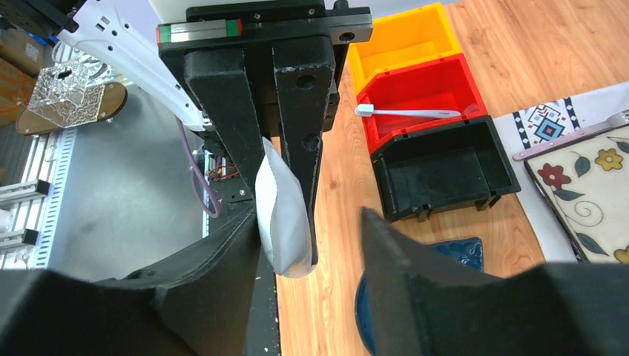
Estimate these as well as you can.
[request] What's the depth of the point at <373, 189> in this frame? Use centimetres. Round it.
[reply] About 54 cm
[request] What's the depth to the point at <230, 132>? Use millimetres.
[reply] About 130 mm
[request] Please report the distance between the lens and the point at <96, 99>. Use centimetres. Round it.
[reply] About 73 cm
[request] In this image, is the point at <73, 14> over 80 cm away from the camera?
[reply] Nope
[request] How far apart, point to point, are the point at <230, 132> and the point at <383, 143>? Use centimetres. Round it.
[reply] About 40 cm
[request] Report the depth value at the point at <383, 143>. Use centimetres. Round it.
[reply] About 50 cm
